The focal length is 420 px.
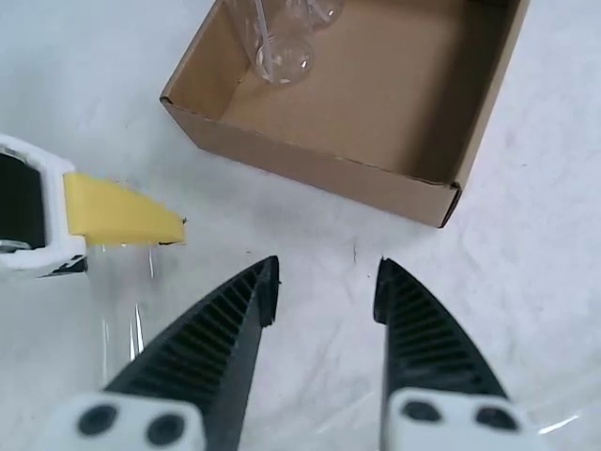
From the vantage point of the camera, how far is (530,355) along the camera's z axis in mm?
201

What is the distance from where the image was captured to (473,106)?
0.26 meters

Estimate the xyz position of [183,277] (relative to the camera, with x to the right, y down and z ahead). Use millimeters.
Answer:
(-71, 29, 237)

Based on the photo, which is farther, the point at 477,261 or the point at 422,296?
the point at 477,261

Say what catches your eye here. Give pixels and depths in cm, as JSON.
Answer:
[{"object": "open brown cardboard box", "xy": [319, 169], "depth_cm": 22.2}]

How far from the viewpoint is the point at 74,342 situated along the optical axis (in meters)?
0.23

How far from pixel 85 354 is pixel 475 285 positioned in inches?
8.18

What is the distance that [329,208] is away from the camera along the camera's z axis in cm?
24.3

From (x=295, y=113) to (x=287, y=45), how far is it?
0.139ft

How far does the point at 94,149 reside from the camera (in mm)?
280

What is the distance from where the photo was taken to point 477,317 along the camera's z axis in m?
0.21

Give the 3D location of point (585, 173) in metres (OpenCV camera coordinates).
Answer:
(0.152, -0.029, 0.234)

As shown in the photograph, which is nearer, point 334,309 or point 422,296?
point 422,296

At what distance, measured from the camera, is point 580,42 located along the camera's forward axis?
268 mm

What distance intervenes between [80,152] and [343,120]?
174mm

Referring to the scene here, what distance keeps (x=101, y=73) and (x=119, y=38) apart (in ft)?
0.11

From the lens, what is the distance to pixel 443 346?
0.10m

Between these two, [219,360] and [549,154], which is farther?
[549,154]
